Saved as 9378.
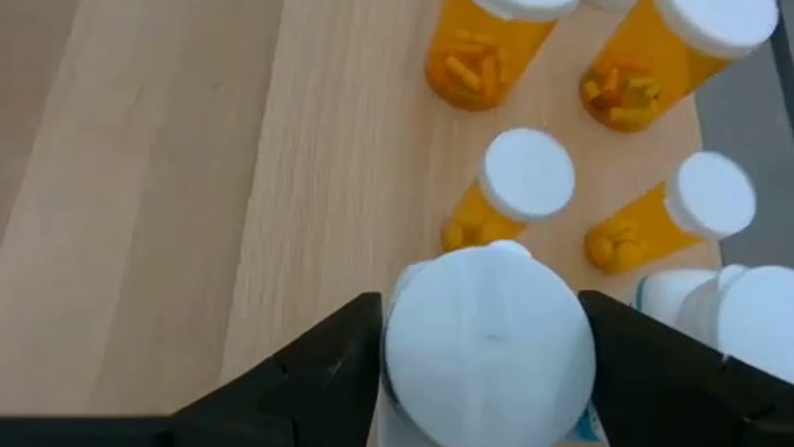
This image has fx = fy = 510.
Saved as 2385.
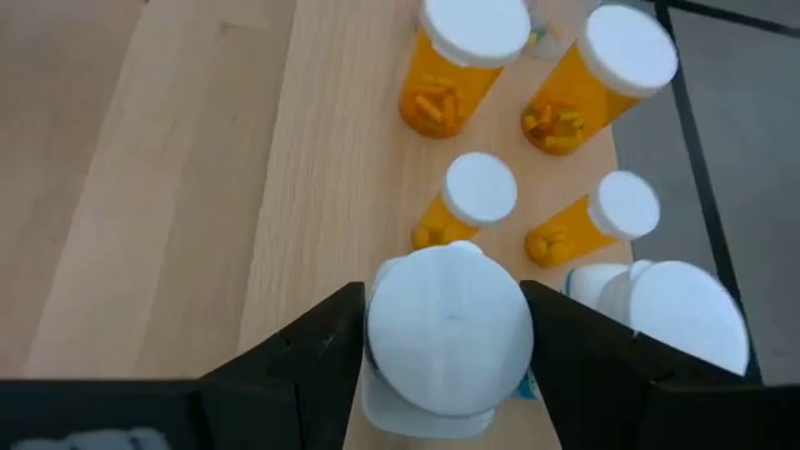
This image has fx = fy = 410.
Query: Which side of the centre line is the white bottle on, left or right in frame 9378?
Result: Right.
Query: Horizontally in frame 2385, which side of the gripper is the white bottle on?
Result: Right.
